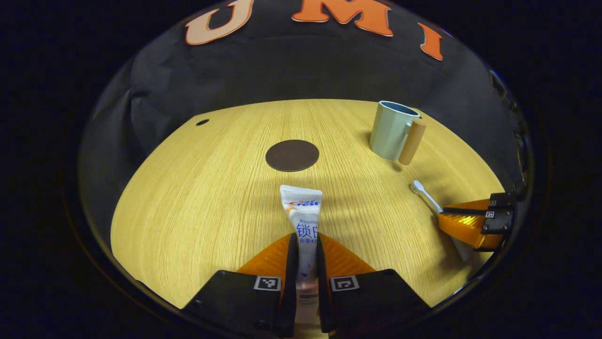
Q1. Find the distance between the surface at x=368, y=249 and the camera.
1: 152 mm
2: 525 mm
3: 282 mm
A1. 1

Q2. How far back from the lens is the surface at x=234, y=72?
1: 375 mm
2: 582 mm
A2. 1

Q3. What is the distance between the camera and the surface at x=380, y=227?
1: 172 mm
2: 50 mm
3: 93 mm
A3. 1

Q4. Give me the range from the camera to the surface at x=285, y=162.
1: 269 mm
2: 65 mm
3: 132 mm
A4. 1

